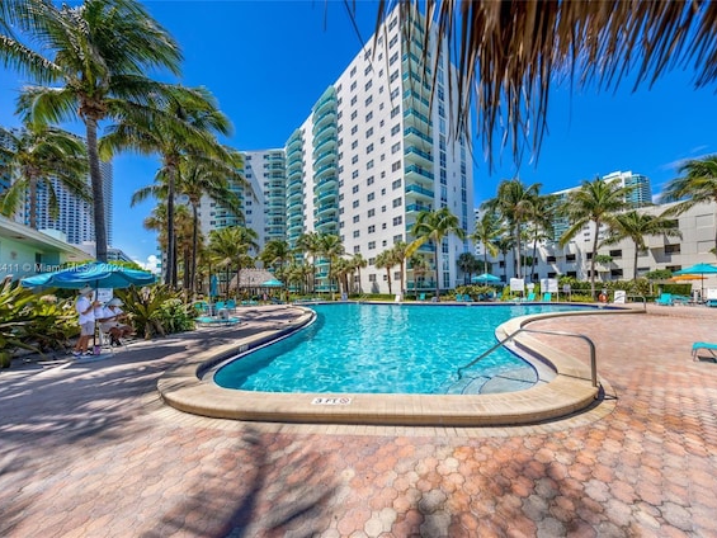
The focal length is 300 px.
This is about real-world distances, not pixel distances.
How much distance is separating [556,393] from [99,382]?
7.80m

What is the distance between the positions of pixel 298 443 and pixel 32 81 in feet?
47.0

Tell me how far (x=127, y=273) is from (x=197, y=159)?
36.5 ft

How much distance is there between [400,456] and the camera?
3.13 m

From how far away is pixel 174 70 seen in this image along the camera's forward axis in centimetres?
1155

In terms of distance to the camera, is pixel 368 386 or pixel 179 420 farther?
pixel 368 386

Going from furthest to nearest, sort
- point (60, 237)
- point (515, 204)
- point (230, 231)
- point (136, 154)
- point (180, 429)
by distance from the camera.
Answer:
point (230, 231)
point (515, 204)
point (60, 237)
point (136, 154)
point (180, 429)

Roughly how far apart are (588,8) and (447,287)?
4037 cm

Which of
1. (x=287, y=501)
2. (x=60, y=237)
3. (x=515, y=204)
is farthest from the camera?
(x=515, y=204)

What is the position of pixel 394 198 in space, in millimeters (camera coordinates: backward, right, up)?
(-40448, 4935, 9508)

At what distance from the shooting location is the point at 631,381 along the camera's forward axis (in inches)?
201

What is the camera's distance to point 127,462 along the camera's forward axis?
125 inches

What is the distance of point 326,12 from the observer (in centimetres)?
152

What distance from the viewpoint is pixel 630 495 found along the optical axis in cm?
247

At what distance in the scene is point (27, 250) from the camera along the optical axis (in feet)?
49.0

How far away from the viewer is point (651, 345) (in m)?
7.69

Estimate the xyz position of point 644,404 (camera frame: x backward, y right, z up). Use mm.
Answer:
(-4167, 4107, -1939)

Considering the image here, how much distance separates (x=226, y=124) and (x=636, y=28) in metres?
17.9

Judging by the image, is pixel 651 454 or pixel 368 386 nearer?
pixel 651 454

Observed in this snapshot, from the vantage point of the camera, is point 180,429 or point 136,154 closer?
point 180,429

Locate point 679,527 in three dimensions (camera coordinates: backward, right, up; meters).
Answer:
(-2.15, 2.39, -1.92)

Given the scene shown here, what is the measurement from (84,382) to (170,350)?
2.56 m

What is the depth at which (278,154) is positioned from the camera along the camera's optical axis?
264 ft
